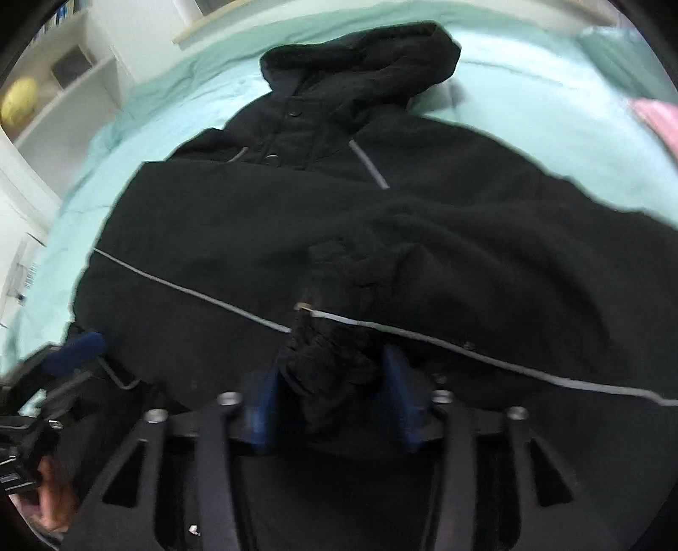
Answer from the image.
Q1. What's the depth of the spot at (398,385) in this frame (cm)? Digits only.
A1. 8.5

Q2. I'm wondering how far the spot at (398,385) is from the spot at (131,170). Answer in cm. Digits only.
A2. 61.3

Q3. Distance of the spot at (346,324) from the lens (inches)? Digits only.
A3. 4.2

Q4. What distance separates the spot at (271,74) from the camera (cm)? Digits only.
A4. 26.2

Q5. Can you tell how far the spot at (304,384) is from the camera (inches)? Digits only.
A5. 3.9

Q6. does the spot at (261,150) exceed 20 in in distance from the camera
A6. No

